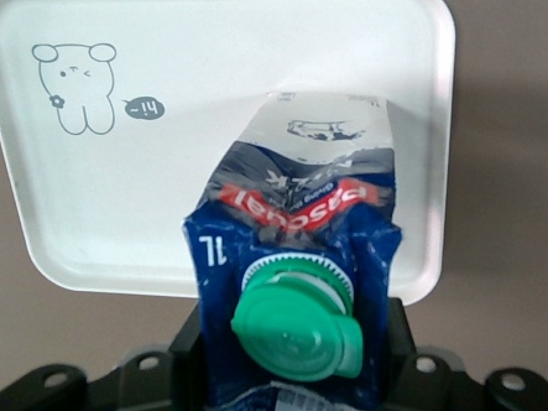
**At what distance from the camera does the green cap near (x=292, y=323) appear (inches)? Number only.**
4.5

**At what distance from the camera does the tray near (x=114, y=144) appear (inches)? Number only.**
13.1

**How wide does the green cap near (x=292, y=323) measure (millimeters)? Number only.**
30

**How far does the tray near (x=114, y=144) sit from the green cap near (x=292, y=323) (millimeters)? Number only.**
266

